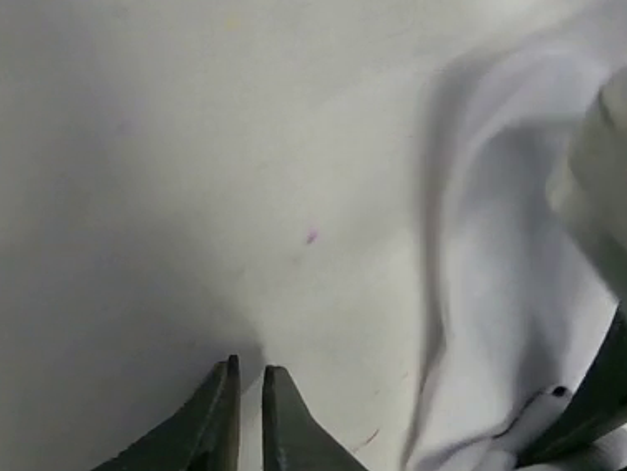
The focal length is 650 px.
1. What's the range from the camera to the surface at (136, 350)?
13.3 centimetres.
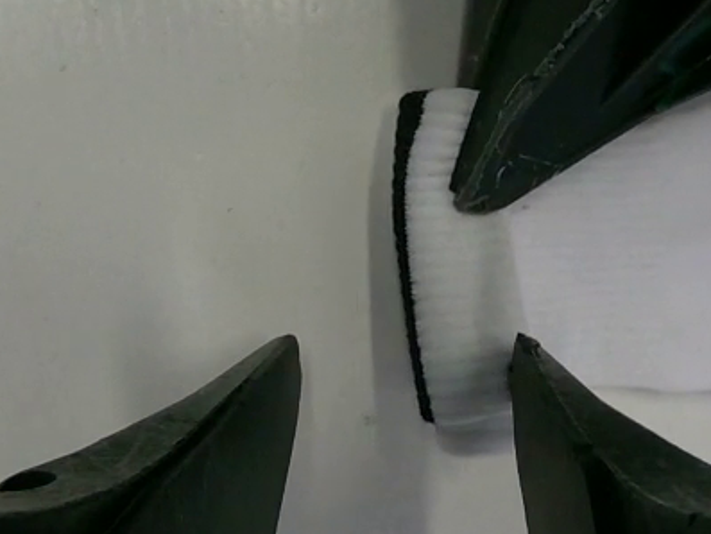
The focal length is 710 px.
2. What's the range from the camera to the surface at (459, 477)?
18.8 centimetres.
